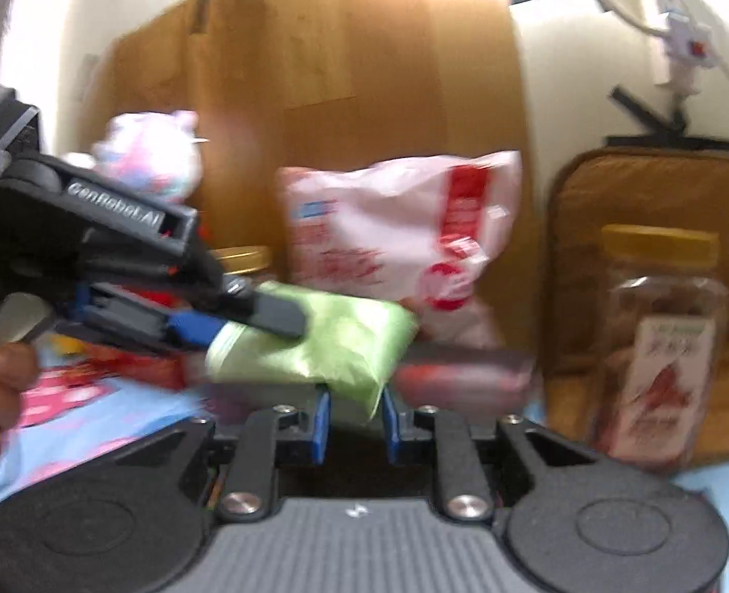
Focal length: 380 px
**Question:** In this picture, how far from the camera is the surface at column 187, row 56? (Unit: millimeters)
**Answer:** 429 millimeters.

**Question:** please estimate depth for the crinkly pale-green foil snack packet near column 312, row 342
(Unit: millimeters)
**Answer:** 154 millimeters.

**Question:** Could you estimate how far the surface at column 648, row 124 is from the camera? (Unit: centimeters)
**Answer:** 27.0 centimeters.

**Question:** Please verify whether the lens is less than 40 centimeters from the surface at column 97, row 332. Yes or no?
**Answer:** Yes.

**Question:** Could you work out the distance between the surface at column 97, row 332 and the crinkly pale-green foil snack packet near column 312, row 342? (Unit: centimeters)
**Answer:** 11.8 centimeters.

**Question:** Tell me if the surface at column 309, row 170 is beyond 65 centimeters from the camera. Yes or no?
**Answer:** No.

